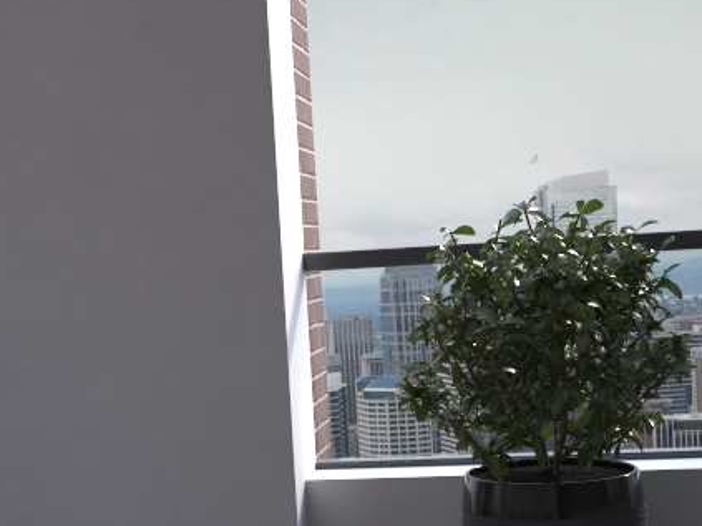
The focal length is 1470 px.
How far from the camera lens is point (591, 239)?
3431mm

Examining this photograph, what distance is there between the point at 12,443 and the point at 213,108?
103 centimetres

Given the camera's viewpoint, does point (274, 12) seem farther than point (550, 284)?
Yes

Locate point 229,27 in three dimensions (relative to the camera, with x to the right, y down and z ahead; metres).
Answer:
(-0.31, -0.59, 3.75)

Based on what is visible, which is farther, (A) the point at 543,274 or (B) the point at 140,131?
(B) the point at 140,131

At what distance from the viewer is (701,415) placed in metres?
3.96

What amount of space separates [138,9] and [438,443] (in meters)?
1.42

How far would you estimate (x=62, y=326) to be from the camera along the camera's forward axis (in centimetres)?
383

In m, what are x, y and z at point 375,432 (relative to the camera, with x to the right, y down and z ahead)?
(0.07, 0.47, 4.07)

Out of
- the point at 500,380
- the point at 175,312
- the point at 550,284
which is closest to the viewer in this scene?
the point at 550,284

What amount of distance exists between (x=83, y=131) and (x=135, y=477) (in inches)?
35.8

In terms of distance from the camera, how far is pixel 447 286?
4.04 metres

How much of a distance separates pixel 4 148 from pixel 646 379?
5.72 ft

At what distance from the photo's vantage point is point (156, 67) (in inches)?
149

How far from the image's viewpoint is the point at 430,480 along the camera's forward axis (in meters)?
3.86

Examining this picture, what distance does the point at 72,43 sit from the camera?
3.81m

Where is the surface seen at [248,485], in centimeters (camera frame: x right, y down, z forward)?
(-27, 57, 377)

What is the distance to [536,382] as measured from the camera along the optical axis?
3565mm

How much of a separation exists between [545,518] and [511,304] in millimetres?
494

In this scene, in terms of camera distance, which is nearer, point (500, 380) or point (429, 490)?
point (500, 380)

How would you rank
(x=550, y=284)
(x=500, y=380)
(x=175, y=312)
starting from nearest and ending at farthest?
(x=550, y=284), (x=500, y=380), (x=175, y=312)

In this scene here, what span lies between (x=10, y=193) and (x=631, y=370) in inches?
64.9

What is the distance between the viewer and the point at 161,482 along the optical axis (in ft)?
12.5
